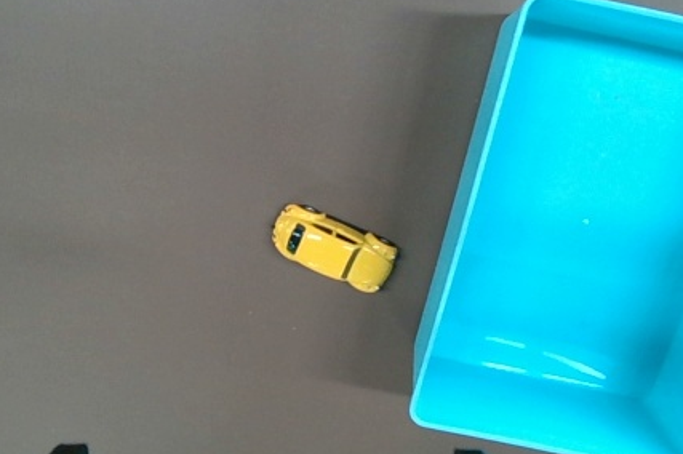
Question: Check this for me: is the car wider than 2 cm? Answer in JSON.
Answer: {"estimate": true}

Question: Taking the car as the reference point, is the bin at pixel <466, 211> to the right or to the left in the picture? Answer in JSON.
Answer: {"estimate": "right"}

